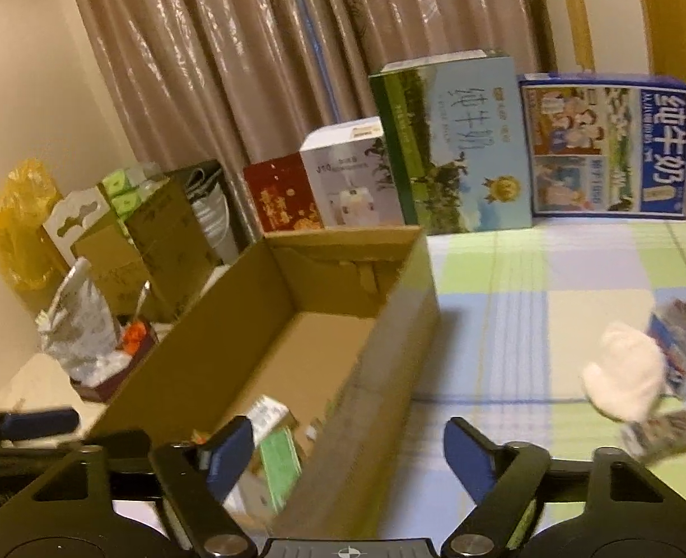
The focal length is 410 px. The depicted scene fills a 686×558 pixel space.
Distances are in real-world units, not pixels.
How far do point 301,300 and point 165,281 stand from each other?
83.9 cm

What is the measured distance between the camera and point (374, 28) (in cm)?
126.6

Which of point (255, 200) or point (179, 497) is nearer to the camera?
point (179, 497)

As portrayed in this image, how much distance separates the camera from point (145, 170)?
4.550ft

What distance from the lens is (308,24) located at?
1291mm

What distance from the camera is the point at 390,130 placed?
0.573m

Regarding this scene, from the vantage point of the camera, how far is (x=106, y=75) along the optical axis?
1.559 meters

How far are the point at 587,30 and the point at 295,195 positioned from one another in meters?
0.797

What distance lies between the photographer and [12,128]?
125.5 cm

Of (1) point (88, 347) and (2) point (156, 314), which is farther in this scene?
(2) point (156, 314)

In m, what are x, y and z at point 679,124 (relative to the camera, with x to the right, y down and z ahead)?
(0.492, -0.247, 0.441)

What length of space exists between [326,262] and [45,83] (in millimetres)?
1807

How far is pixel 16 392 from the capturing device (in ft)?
3.805

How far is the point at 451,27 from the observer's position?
3.922ft

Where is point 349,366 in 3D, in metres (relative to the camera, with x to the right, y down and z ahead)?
(0.008, 0.099, 0.470)

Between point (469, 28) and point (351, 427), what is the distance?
55.48 inches

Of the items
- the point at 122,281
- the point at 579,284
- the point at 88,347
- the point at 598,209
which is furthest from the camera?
the point at 122,281

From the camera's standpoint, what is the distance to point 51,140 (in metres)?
1.458

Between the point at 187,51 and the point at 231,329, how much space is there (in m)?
1.449

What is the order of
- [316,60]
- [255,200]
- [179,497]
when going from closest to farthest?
[179,497], [255,200], [316,60]

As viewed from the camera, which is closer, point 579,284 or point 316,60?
point 579,284

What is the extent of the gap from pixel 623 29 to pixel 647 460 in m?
0.735

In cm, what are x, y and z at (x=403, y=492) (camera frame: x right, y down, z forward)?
(5.2, 18.2, 32.4)
